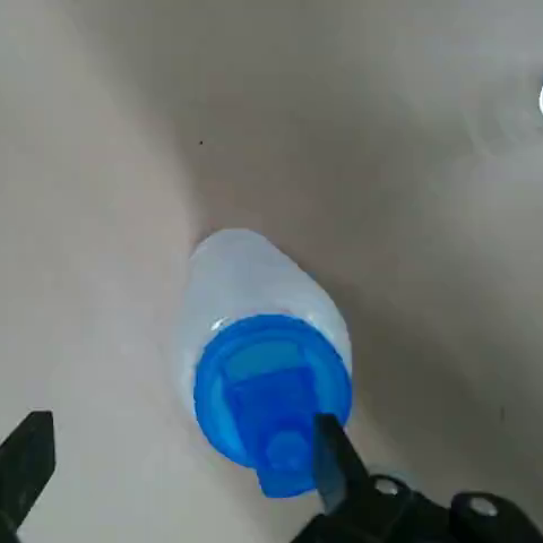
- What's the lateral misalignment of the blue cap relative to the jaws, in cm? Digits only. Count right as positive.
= 3.1
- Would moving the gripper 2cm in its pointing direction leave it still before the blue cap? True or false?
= False.
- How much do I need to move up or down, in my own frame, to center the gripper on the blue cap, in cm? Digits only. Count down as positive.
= -1.5
